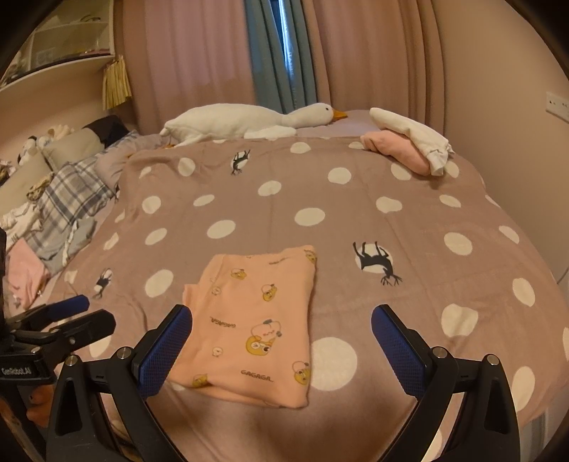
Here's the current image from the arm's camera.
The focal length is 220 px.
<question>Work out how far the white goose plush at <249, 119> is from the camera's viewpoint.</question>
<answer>787 millimetres.</answer>
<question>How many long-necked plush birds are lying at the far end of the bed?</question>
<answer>One</answer>
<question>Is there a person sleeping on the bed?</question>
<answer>No, nobody is.</answer>
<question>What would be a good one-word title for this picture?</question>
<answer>Bedroom</answer>
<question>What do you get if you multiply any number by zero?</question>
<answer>Any number multiplied by zero gives zero.</answer>
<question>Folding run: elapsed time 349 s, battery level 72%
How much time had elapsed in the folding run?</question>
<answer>The elapsed time was 349 s.</answer>
